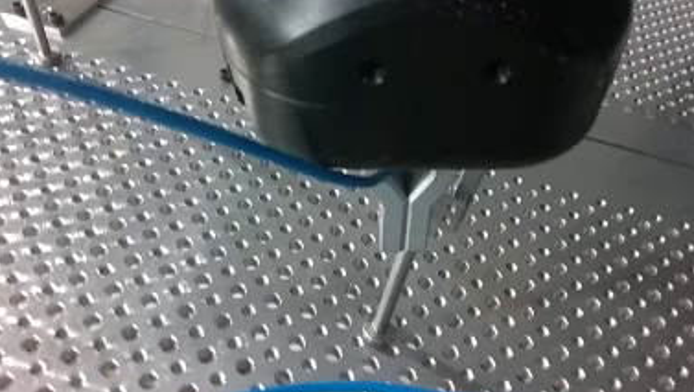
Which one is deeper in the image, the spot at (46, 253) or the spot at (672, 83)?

The spot at (672, 83)

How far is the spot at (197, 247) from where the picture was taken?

Approximately 32.1 cm

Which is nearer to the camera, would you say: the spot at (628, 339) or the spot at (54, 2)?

The spot at (628, 339)

